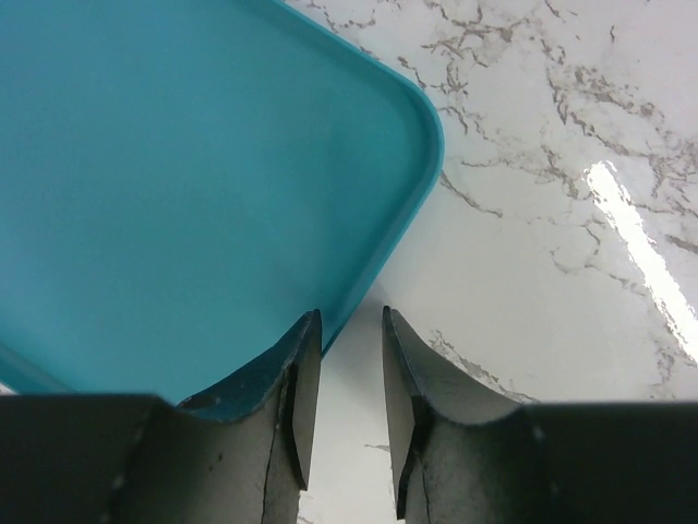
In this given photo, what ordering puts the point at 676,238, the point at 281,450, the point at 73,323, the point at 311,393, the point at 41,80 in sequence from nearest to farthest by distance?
the point at 281,450, the point at 311,393, the point at 676,238, the point at 41,80, the point at 73,323

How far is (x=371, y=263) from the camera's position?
14.8 centimetres

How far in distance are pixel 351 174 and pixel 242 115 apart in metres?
0.042

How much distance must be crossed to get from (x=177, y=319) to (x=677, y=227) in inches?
6.93

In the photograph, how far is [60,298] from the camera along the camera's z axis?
0.176 meters

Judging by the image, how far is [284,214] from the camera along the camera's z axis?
0.149 metres

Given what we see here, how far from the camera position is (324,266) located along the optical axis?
15.1cm

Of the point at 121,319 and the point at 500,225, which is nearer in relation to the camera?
the point at 500,225

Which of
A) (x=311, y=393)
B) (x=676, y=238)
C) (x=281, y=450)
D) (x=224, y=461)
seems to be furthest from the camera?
(x=676, y=238)

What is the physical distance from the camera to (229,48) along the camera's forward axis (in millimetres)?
137

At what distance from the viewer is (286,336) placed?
0.112 metres

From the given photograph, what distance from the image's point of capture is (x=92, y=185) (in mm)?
159

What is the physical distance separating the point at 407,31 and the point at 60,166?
13.5 centimetres

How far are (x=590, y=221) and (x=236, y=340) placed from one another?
0.132 meters

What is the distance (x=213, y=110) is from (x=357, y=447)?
137 mm

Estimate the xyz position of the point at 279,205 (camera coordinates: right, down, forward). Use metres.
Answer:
(-0.026, -0.020, 0.149)

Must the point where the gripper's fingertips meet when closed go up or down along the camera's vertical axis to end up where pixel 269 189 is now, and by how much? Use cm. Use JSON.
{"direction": "up", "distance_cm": 4.4}

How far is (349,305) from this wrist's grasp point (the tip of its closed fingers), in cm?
0.5

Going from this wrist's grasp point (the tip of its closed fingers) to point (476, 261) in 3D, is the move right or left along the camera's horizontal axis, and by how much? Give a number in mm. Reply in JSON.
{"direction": "right", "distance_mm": 42}

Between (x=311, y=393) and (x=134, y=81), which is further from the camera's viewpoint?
(x=134, y=81)

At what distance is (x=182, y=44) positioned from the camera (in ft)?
0.457

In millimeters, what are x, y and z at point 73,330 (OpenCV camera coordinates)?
(-120, 28, 180)

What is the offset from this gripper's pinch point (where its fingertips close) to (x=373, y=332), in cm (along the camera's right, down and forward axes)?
(0.8, 0.6, 0.6)

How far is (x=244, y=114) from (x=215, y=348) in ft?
0.295

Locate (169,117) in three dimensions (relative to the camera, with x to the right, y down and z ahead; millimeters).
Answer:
(-64, -50, 147)

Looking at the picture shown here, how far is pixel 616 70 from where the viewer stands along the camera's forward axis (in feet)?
0.394

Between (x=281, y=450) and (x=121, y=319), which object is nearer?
(x=281, y=450)
